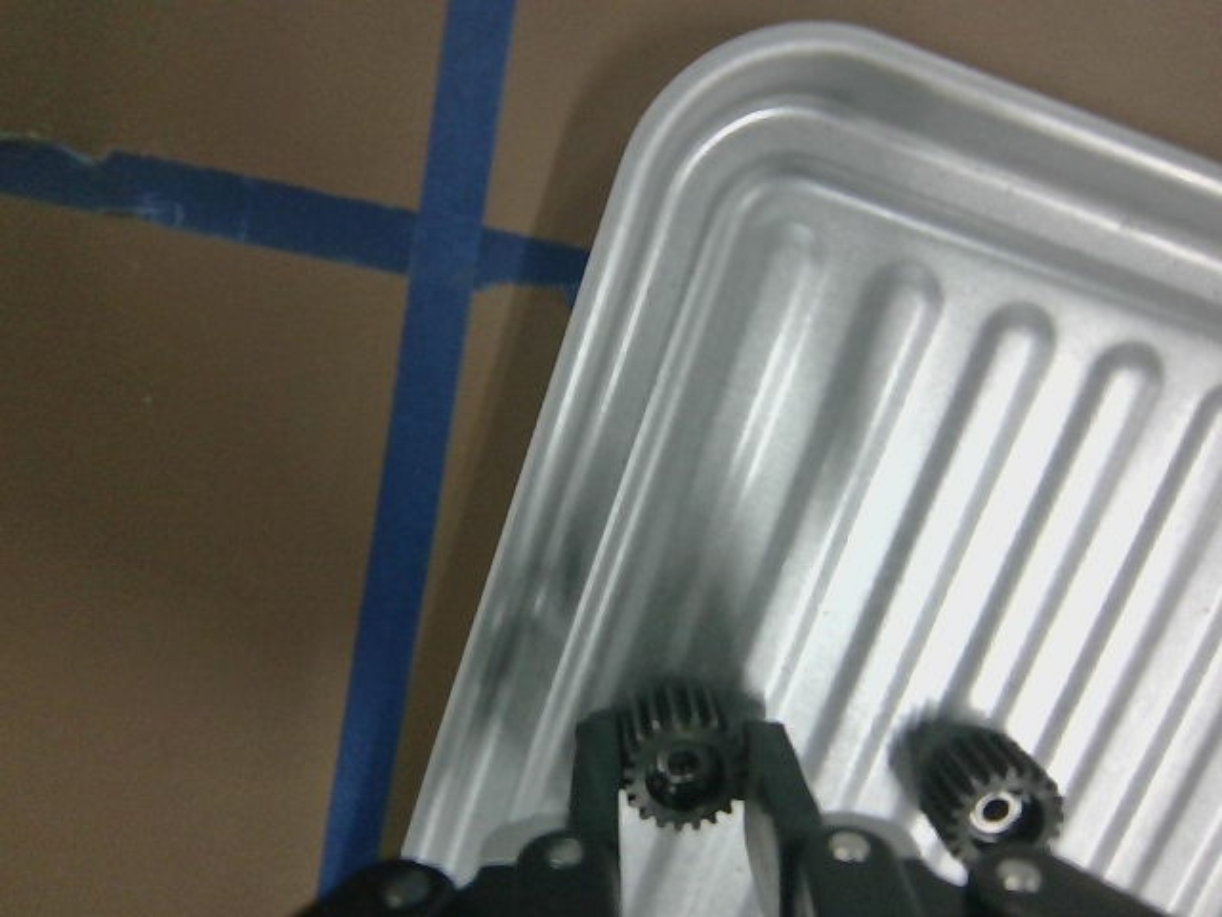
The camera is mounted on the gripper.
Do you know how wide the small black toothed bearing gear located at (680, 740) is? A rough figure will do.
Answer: about 2 centimetres
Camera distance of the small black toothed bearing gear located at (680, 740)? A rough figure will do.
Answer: about 14 centimetres
